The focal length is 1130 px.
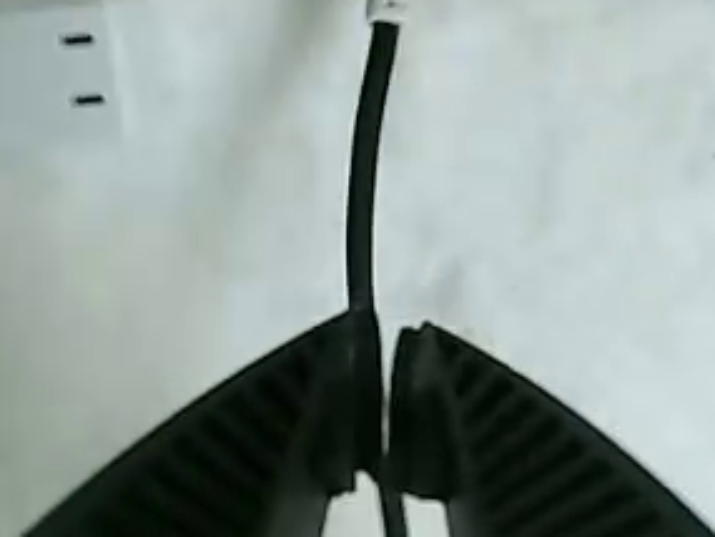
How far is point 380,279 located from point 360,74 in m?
0.05

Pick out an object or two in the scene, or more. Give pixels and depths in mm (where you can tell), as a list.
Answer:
- black plug cord (367, 159)
- lone socket (6, 76): 226 mm

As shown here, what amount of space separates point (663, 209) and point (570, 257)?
2.3 centimetres

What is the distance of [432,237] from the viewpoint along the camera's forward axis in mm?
248

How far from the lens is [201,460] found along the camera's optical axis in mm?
109

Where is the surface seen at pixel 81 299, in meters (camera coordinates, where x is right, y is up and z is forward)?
(-0.061, -0.007, 0.257)

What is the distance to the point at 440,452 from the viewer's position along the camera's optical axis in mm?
121

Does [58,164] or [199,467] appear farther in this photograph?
[58,164]

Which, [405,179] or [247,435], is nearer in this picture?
[247,435]

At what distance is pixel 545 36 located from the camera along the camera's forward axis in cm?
23.5

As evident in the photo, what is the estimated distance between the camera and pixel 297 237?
25.0cm

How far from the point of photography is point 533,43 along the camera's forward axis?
0.23m

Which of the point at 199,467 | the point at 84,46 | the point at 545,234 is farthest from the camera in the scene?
the point at 545,234

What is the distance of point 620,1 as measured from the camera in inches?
9.12

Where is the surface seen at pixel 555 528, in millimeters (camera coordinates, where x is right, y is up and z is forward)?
(17, -23, 99)

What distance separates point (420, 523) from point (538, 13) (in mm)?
119

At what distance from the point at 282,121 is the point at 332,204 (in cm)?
2.1

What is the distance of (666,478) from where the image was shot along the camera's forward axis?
0.26 m
